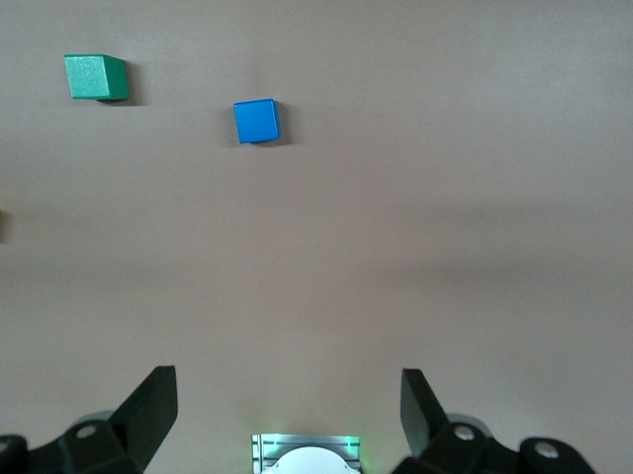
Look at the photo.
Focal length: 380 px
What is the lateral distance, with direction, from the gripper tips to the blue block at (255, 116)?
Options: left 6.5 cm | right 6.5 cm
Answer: left 6.5 cm
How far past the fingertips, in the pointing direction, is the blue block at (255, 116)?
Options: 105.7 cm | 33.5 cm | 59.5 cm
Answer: 33.5 cm
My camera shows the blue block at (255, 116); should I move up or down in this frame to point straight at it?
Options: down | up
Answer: up
